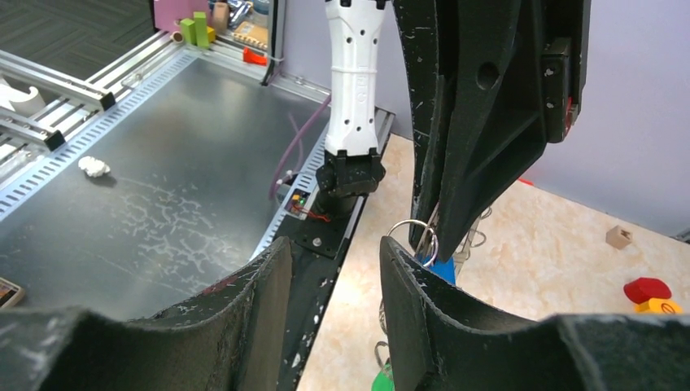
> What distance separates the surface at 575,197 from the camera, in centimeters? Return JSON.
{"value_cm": 81.3}
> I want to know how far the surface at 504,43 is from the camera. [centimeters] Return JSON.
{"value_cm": 12.0}
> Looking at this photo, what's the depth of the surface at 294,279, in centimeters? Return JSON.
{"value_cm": 52.5}
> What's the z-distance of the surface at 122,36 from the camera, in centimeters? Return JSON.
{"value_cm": 202.0}
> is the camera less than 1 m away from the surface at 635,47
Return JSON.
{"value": true}
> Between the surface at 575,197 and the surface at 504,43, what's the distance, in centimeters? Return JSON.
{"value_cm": 84.7}
